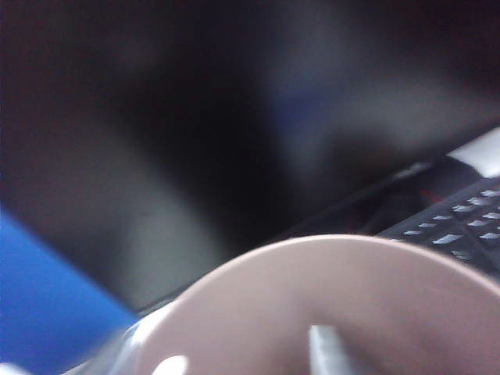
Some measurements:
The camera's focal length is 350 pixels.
Only counting the approach direction, the keyboard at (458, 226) is forward of the fingertip plane by 270 millimeters.
To line the gripper up with the keyboard, it needs to move 236 millimeters right.
